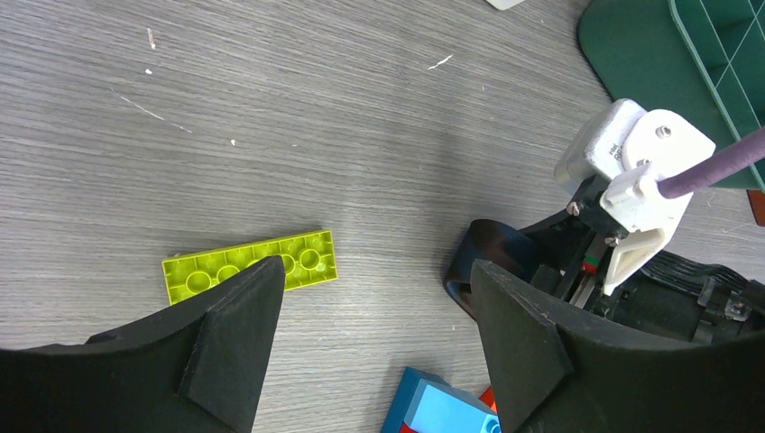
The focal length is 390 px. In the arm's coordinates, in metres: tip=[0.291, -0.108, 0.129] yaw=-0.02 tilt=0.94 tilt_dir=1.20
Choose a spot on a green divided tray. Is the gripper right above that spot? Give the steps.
Green divided tray: pixel (673, 50)
Where the gripper would land: (304, 244)
Offset right in the image ≈ 0.259 m
Offset up in the image ≈ 0.142 m
Image right, in the arm's axes = (cos(yaw), sin(yaw)) = (cos(-0.02), sin(-0.02)) = (1.000, -0.020)
Image up, in the arm's axes = (-sin(yaw), cos(yaw)) = (0.020, 1.000)
Move = offset right * image right + offset up * image up = 0.259 * (1.000, -0.020) + 0.142 * (0.020, 1.000) = (0.262, 0.137) m
New position = tip + move = (0.291, -0.108) + (0.262, 0.137) = (0.553, 0.029) m
Length of the move = sqrt(0.262^2 + 0.137^2) = 0.296 m
Lined up (within 0.02 m)? 0.296 >= 0.02, so no
